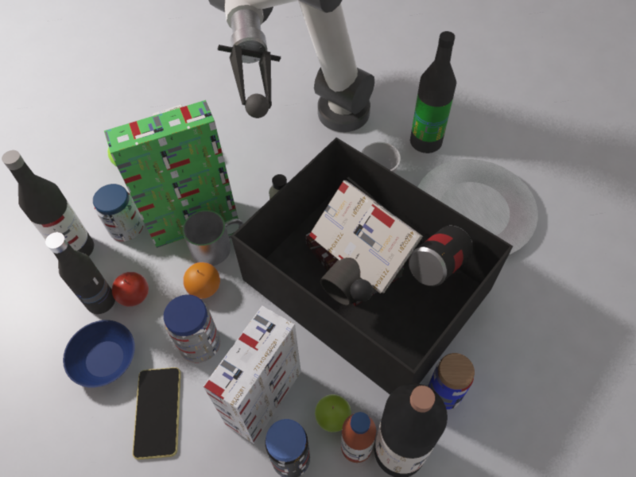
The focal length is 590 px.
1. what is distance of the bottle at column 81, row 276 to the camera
105.8 centimetres.
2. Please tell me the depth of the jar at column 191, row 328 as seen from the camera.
100.5 centimetres.
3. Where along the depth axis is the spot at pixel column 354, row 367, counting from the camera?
110.8 centimetres.
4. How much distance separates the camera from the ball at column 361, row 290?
101.9 centimetres.
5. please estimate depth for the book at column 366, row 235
106.0 centimetres.
